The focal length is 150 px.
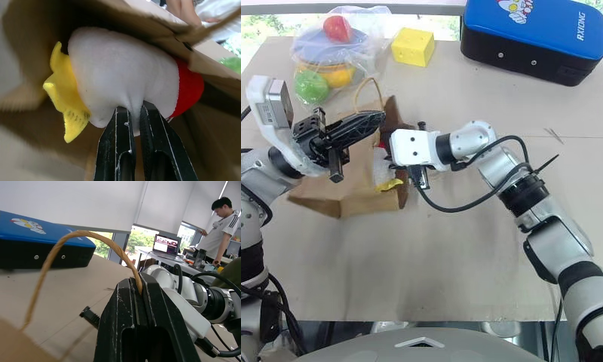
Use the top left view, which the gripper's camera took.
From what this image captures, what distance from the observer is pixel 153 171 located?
0.200 feet

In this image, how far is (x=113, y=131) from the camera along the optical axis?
67mm

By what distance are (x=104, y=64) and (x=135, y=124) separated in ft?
0.128

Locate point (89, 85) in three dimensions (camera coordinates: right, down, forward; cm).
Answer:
(-1.7, -0.3, 8.4)

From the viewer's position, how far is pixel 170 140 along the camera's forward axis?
0.063m

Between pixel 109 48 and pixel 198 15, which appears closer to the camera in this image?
pixel 109 48

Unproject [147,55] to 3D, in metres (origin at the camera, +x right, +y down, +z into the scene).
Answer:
(0.018, -0.023, 0.095)

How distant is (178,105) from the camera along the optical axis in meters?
0.120

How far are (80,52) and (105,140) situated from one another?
0.051 meters

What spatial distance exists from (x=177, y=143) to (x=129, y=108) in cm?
3.0

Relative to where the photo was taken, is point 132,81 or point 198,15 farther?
point 198,15

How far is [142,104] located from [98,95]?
0.026m

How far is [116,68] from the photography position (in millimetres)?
81

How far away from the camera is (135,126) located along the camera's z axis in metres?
0.089

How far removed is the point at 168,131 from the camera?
0.066 meters

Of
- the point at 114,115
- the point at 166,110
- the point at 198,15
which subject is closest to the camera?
the point at 114,115

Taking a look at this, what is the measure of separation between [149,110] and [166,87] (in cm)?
3.1

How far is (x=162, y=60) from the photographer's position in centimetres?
10.0

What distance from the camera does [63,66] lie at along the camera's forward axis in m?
0.088

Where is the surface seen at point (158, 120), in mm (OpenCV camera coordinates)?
(19, 15, 72)

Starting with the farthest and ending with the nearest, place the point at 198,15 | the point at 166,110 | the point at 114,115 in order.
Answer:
the point at 198,15, the point at 166,110, the point at 114,115
